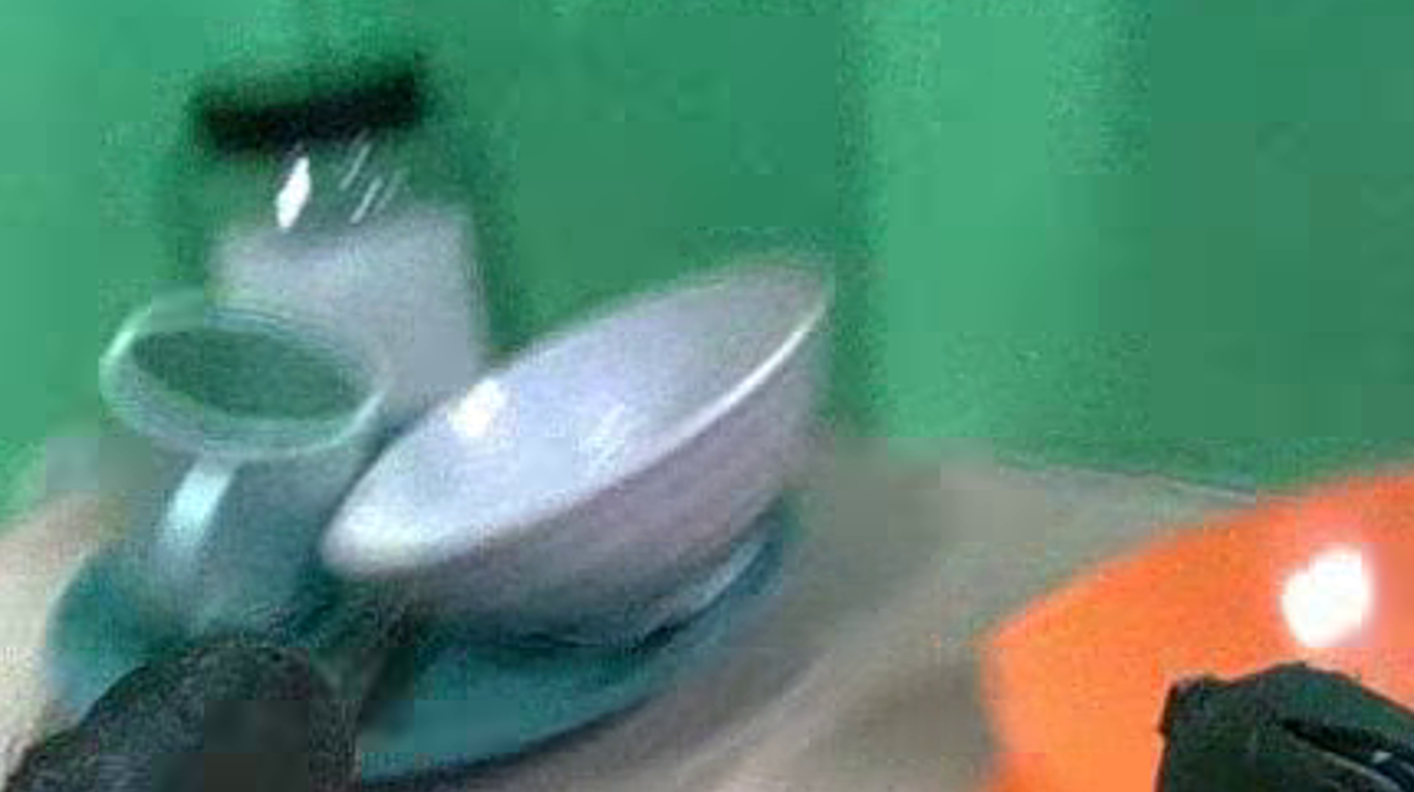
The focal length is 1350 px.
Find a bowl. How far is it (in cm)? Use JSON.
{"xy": [593, 488], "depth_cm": 31.1}
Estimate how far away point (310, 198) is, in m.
0.52
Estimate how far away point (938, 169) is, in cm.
45.3
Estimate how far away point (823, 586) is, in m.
0.42
